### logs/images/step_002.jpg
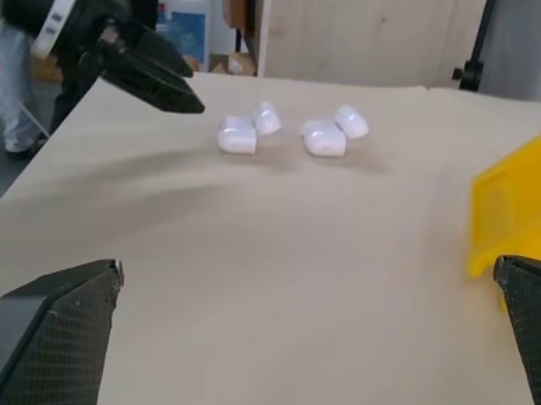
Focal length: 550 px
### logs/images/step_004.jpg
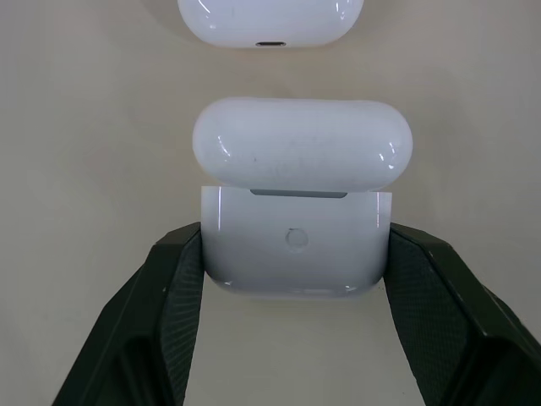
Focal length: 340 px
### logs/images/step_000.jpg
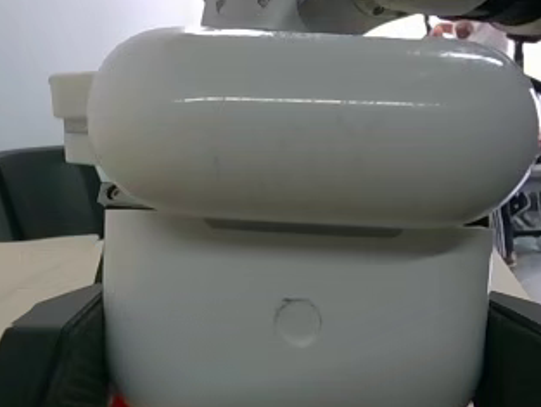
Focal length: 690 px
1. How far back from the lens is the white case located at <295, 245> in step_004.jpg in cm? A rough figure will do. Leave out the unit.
9
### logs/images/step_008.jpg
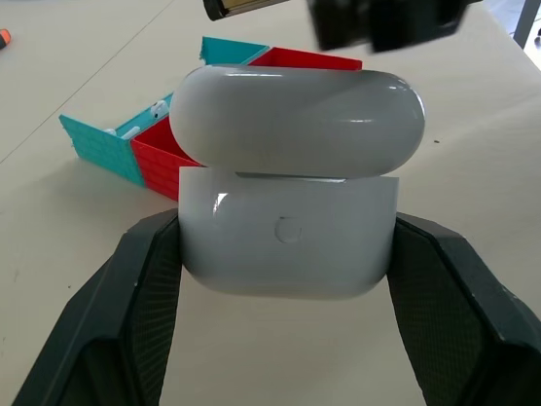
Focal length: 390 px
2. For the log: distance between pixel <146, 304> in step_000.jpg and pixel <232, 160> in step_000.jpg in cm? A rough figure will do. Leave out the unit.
2
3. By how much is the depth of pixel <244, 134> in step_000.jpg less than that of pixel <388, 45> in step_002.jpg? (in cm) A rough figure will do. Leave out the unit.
100
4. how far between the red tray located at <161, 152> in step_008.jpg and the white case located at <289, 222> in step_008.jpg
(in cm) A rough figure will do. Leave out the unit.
16
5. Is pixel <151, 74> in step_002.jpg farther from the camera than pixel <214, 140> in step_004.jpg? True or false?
true
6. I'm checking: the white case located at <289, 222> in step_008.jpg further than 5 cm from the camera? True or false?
true
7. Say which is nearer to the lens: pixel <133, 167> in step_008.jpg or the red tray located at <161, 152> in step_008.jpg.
red tray located at <161, 152> in step_008.jpg
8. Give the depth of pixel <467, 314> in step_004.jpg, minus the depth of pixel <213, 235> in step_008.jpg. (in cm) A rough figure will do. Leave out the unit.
-3
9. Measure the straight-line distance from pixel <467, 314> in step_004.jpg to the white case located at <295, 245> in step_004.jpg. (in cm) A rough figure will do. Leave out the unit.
4
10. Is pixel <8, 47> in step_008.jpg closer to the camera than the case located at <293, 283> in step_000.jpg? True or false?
false
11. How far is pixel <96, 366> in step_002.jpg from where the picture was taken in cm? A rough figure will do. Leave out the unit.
9
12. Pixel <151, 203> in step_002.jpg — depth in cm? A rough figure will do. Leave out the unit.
37
